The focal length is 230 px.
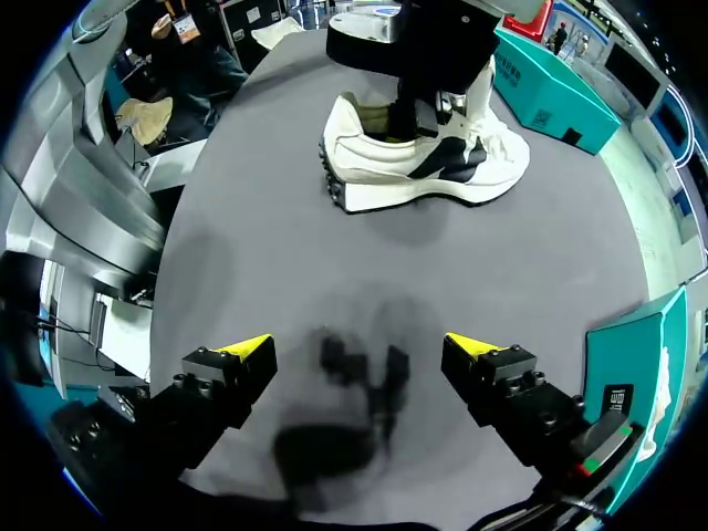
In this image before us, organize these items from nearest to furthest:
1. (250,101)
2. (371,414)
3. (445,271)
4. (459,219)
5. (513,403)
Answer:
(513,403)
(371,414)
(445,271)
(459,219)
(250,101)

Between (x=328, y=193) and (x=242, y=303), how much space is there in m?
0.165

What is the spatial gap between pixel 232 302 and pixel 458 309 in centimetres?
24.7

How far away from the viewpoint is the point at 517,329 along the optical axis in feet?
0.705

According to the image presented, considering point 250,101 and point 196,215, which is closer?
point 196,215

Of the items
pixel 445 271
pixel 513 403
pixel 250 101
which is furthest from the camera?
pixel 250 101

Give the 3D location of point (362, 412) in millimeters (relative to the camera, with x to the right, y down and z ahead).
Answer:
(3, 154, 192)

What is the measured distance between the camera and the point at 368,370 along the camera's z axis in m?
0.208

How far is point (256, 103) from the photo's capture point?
1.206 feet

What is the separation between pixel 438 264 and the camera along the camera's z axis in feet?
0.804

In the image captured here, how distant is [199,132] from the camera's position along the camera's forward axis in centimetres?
141.9

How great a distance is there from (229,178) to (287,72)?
0.343m

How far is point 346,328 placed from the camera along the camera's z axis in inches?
8.81

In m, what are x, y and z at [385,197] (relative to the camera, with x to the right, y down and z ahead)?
(0.029, -0.063, 0.254)

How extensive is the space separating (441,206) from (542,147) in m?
0.306

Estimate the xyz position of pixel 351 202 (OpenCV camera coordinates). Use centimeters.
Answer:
(-0.9, -5.7, 25.4)

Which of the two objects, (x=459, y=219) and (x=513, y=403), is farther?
(x=459, y=219)

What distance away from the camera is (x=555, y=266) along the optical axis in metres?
0.239

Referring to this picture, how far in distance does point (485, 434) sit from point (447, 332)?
5.36 inches

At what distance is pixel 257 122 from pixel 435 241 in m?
0.359

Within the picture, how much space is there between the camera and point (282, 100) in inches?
14.36

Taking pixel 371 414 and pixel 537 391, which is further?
pixel 371 414

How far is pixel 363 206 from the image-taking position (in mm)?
258
